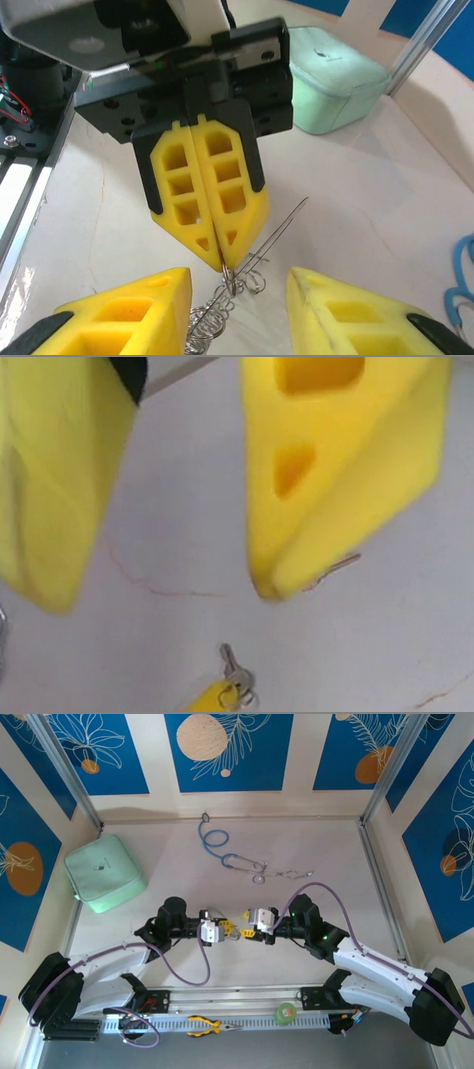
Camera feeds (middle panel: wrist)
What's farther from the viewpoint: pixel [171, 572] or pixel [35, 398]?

Pixel [171, 572]

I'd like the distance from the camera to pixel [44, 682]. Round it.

16 inches

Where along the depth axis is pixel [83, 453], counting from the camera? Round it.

4 inches

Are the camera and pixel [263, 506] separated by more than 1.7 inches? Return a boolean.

True

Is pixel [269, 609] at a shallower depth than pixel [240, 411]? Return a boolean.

True

